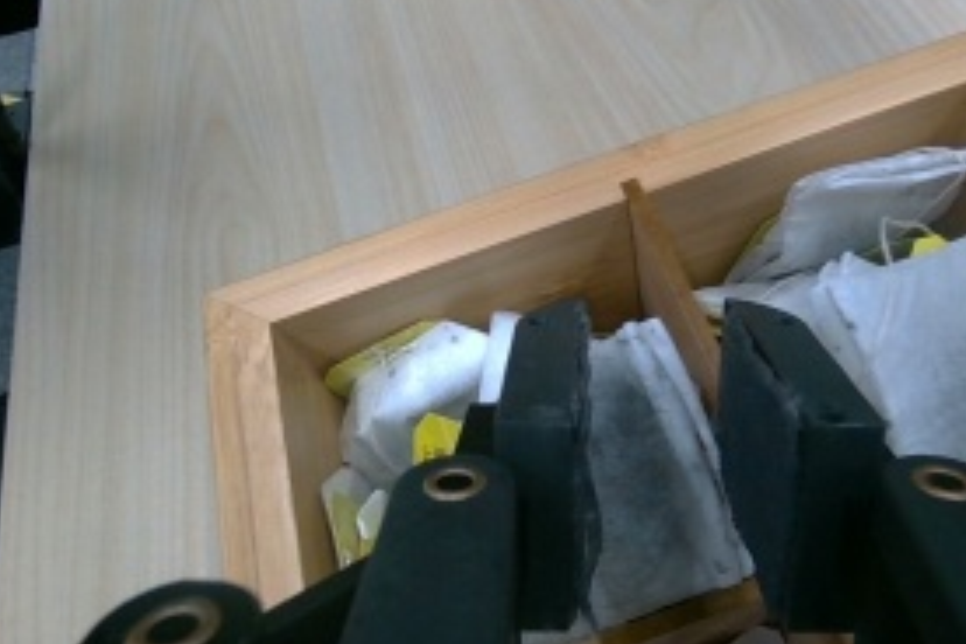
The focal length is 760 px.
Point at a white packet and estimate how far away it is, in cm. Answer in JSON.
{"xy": [901, 187], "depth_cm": 13.4}
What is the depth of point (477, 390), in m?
0.14
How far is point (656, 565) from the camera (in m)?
0.10
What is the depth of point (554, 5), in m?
0.28
